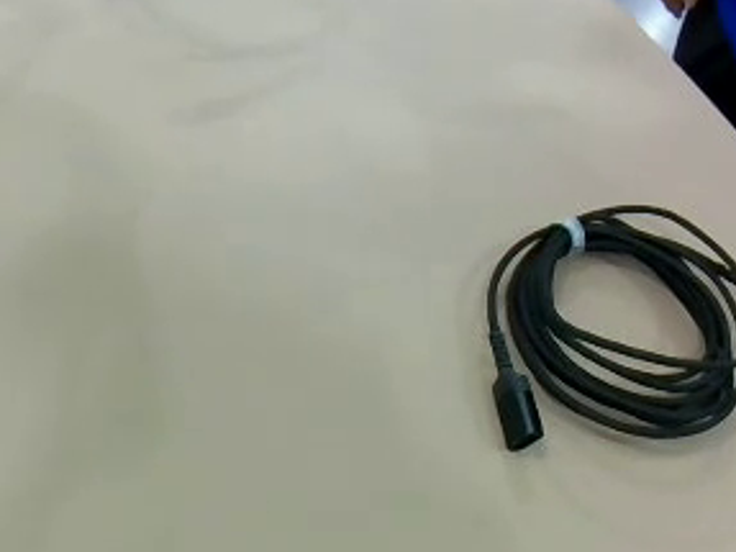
Give me the range from the camera to the spot at 396,86. Measure in m.
=> Approx. 0.543 m.
Give me the range from the camera to the spot at 462,211. Measure in m.
=> Approx. 0.483 m.
Give me the range from the camera to the spot at 724,376. Measure in m.
=> Approx. 0.432 m.
Give me the range from the camera to the spot at 32,29. Measure in m.
=> Approx. 0.518 m.
Give me the range from the camera to the spot at 91,137. Measure in m.
=> Approx. 0.465 m.
